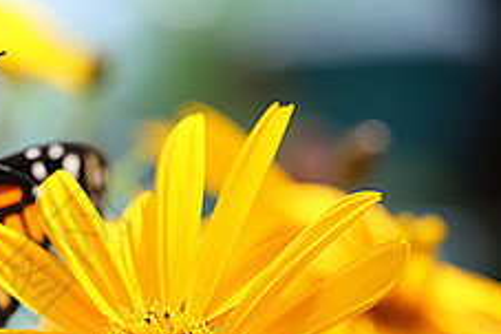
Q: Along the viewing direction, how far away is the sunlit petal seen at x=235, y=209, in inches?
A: around 8.2 in
